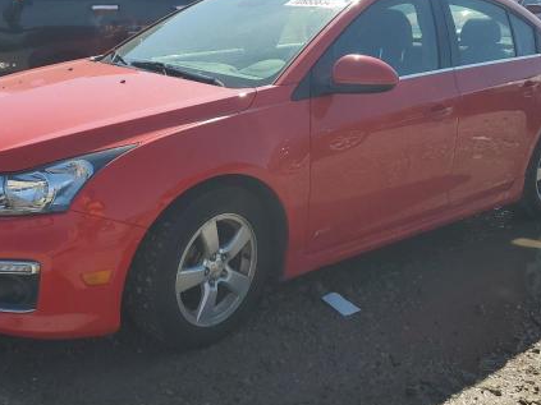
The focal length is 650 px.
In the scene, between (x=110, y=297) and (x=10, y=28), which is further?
(x=10, y=28)

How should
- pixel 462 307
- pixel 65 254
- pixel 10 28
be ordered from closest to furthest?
pixel 65 254
pixel 462 307
pixel 10 28

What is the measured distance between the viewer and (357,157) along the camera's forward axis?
3.43 metres

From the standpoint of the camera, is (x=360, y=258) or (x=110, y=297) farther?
(x=360, y=258)

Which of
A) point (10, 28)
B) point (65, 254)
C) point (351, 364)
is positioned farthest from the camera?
point (10, 28)

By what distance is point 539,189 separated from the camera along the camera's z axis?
492 centimetres

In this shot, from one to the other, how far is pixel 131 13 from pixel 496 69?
12.9ft

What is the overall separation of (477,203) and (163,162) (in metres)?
2.46

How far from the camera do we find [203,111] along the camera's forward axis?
2.91 metres

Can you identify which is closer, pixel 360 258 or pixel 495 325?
pixel 495 325

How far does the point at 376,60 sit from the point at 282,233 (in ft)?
3.20

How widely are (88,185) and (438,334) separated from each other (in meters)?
1.93

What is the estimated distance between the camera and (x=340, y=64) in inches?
125

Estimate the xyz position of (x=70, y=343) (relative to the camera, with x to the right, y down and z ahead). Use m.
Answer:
(-0.94, 0.66, 3.07)

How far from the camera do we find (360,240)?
3643 mm

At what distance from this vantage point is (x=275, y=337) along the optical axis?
325 cm

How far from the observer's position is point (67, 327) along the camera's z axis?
2.64 meters

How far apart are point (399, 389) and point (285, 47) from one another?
5.76ft

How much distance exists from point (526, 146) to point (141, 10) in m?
4.13

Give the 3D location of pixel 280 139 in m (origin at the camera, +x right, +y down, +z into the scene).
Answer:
(0.05, -0.30, 3.08)

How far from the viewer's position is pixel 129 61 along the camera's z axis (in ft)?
12.5

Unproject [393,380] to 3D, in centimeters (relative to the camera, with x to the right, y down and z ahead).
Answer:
(54, 79, 298)

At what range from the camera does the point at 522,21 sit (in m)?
4.67
